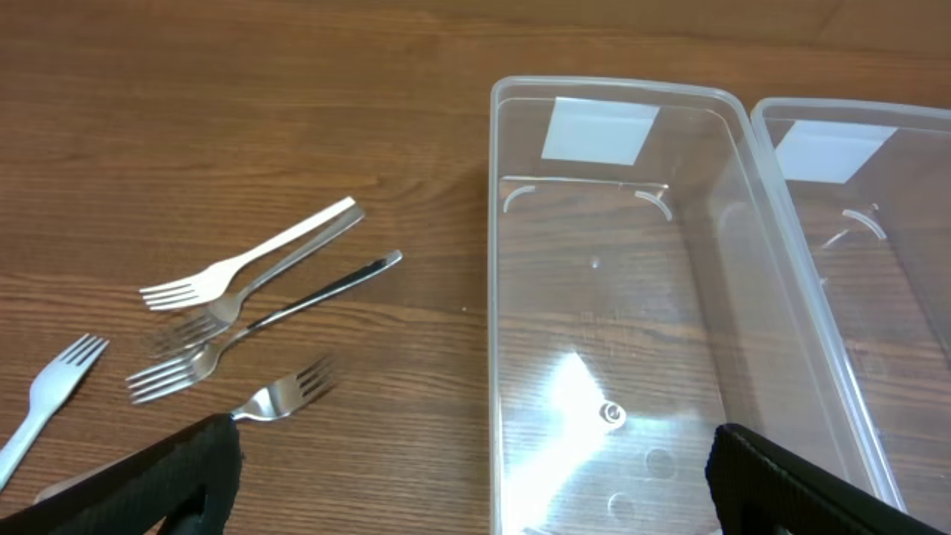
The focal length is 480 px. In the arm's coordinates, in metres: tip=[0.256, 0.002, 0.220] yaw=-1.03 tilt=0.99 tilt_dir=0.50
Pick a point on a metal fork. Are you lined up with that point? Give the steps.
Metal fork: pixel (183, 370)
Spot straight below the gripper: (449, 516)
Gap right in the picture ≈ -0.183 m
Gap up in the picture ≈ 0.085 m
Picture right, in the arm's axes = (cos(yaw), sin(yaw)) = (cos(-1.03), sin(-1.03)) = (0.515, -0.857)
Picture up, in the arm's axes = (-sin(yaw), cos(yaw)) = (0.857, 0.515)
Move = gap right × picture right + gap up × picture up = -0.183 × (0.515, -0.857) + 0.085 × (0.857, 0.515) = (-0.021, 0.201) m
Target = tip + move = (0.256, 0.002) + (-0.021, 0.201) = (0.235, 0.203) m
Distance to move = √((-0.021)² + 0.201²) = 0.202 m
Lined up (within 0.02 m)? 0.202 ≥ 0.02, so no
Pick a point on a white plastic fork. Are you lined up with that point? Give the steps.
White plastic fork: pixel (199, 289)
Spot straight below the gripper: (449, 516)
Gap right in the picture ≈ -0.189 m
Gap up in the picture ≈ 0.146 m
Picture right, in the arm's axes = (cos(yaw), sin(yaw)) = (cos(-1.03), sin(-1.03)) = (0.515, -0.857)
Picture up, in the arm's axes = (-sin(yaw), cos(yaw)) = (0.857, 0.515)
Move = gap right × picture right + gap up × picture up = -0.189 × (0.515, -0.857) + 0.146 × (0.857, 0.515) = (0.028, 0.237) m
Target = tip + move = (0.256, 0.002) + (0.028, 0.237) = (0.284, 0.239) m
Distance to move = √(0.028² + 0.237²) = 0.239 m
Lined up (within 0.02 m)? 0.239 ≥ 0.02, so no
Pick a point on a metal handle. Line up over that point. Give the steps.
Metal handle: pixel (351, 217)
Spot straight below the gripper: (449, 516)
Gap right in the picture ≈ -0.088 m
Gap up in the picture ≈ 0.217 m
Picture right, in the arm's axes = (cos(yaw), sin(yaw)) = (cos(-1.03), sin(-1.03)) = (0.515, -0.857)
Picture up, in the arm's axes = (-sin(yaw), cos(yaw)) = (0.857, 0.515)
Move = gap right × picture right + gap up × picture up = -0.088 × (0.515, -0.857) + 0.217 × (0.857, 0.515) = (0.141, 0.187) m
Target = tip + move = (0.256, 0.002) + (0.141, 0.187) = (0.397, 0.189) m
Distance to move = √(0.141² + 0.187²) = 0.234 m
Lined up already (within 0.02 m)? 0.234 ≥ 0.02, so no
